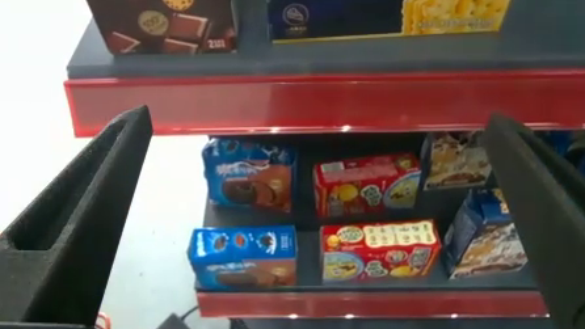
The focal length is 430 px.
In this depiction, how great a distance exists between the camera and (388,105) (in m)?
0.285

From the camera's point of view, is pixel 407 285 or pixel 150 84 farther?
pixel 407 285

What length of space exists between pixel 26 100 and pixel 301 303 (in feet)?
4.729

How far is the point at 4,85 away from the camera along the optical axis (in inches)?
62.66

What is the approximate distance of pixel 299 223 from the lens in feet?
2.118

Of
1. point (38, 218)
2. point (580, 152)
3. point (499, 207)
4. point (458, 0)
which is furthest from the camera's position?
point (580, 152)

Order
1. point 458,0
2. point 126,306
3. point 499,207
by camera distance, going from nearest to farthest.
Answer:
1. point 458,0
2. point 499,207
3. point 126,306

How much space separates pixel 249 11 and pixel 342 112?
99 mm

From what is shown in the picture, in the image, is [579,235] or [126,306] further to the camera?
[126,306]

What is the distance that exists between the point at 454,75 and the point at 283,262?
13.23 inches

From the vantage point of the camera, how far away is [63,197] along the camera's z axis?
0.091 m

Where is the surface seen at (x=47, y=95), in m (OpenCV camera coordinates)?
(-0.913, -0.260, 1.566)

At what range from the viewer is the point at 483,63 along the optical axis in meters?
0.275

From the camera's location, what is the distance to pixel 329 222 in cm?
65.0

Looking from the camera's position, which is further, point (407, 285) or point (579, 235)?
point (407, 285)

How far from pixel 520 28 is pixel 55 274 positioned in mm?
316

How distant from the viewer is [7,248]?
0.254 feet

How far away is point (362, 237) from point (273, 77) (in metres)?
0.321

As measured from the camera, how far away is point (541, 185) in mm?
100

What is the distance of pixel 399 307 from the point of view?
599 mm

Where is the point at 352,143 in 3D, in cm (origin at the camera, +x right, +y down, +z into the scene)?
(8.8, -3.2, 64.4)

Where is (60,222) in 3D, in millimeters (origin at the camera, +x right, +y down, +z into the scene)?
(-48, 12, 88)

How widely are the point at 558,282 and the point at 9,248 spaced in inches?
4.39
